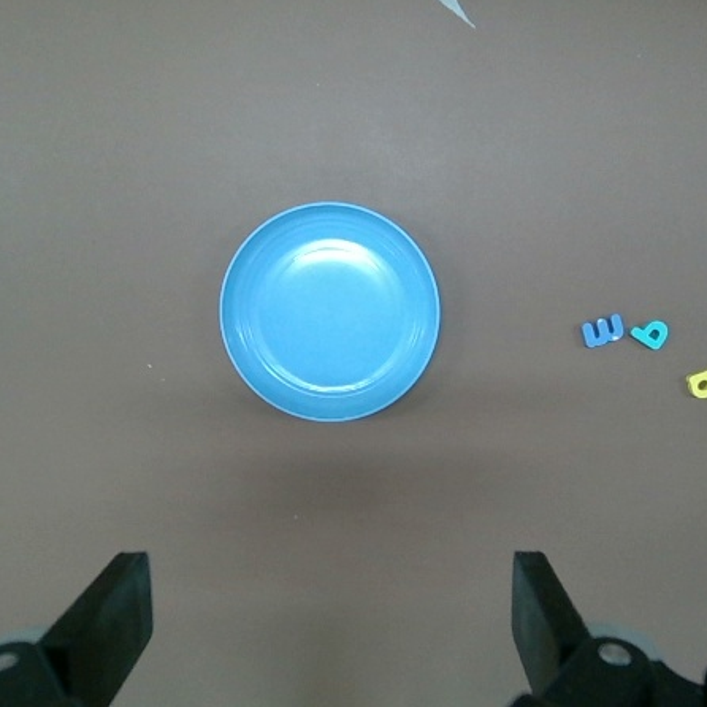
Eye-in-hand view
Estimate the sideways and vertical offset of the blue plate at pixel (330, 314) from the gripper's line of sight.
1.1 in to the left and 1.7 in up

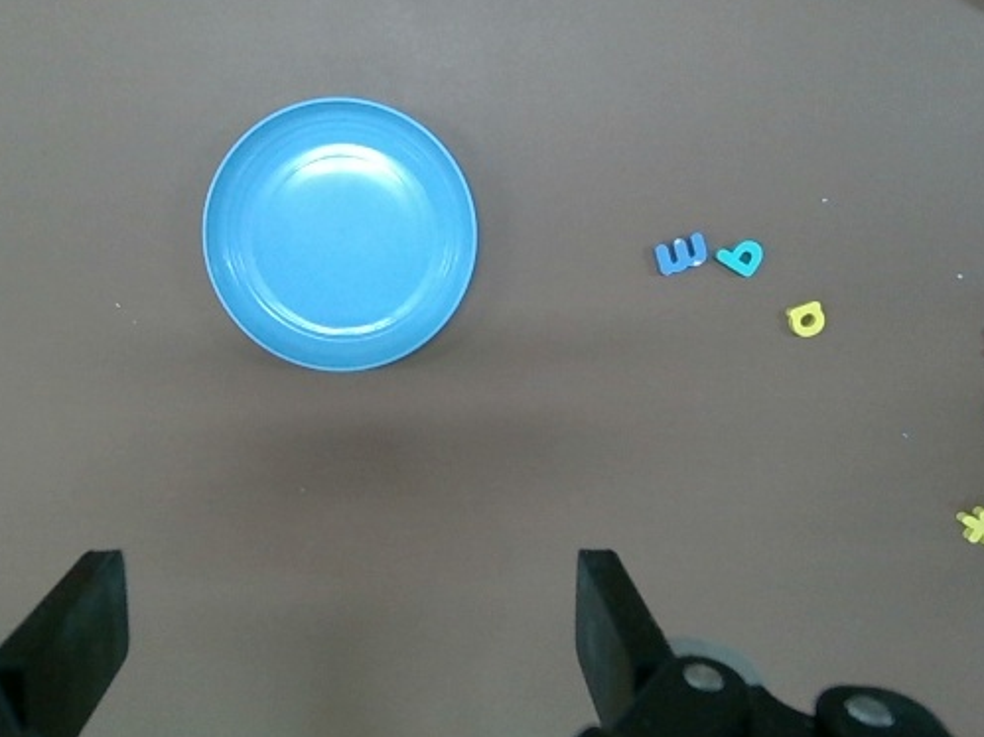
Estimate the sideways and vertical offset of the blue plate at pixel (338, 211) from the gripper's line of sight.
1.5 in to the left and 3.0 in up

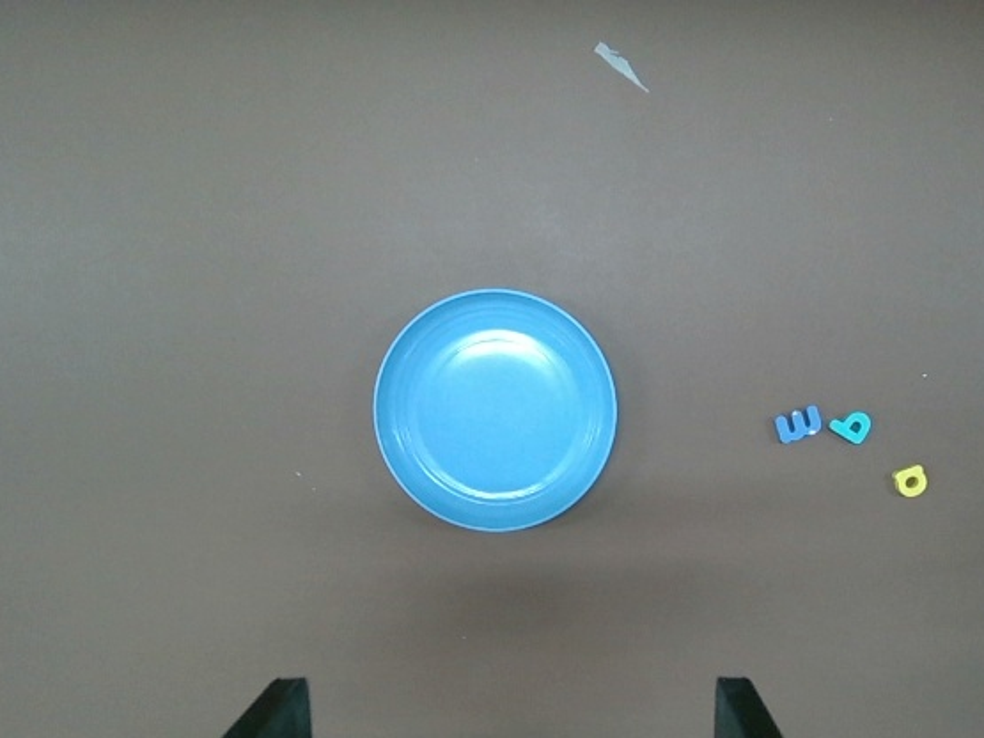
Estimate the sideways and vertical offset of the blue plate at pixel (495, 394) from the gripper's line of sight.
1.7 in to the left and 2.3 in up

